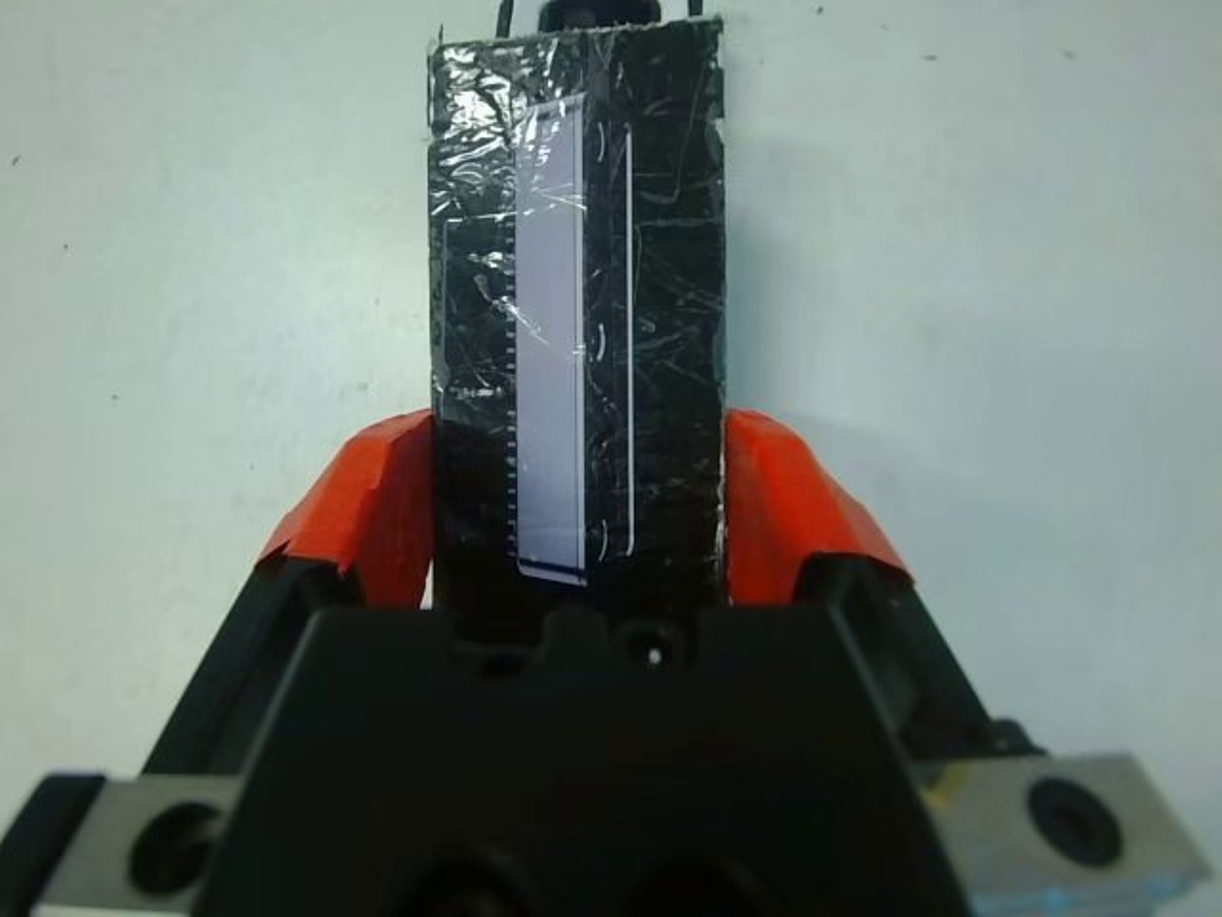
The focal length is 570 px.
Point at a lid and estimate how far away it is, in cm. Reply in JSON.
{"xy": [575, 287], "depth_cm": 11.2}
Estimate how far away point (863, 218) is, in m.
0.140
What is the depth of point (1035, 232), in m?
0.139
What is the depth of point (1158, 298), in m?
0.136
